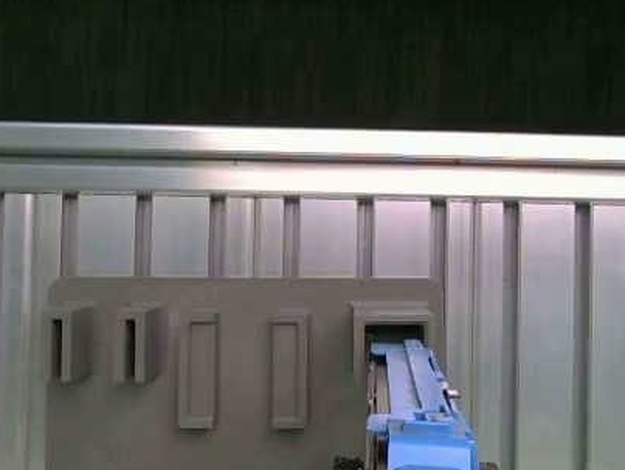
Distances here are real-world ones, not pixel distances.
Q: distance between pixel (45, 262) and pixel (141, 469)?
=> 12.1 centimetres
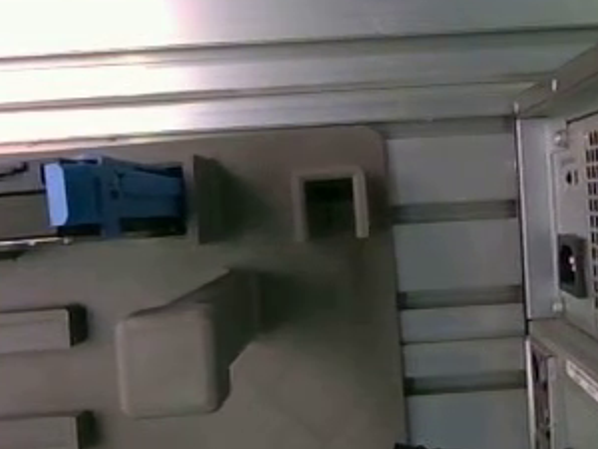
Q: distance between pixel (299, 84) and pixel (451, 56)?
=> 7.2 centimetres
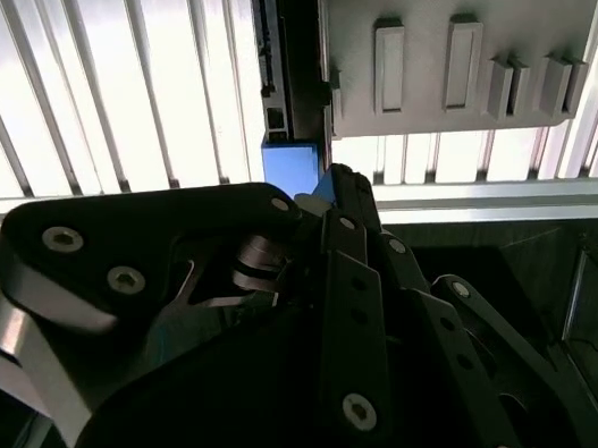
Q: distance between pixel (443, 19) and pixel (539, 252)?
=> 129.2 centimetres
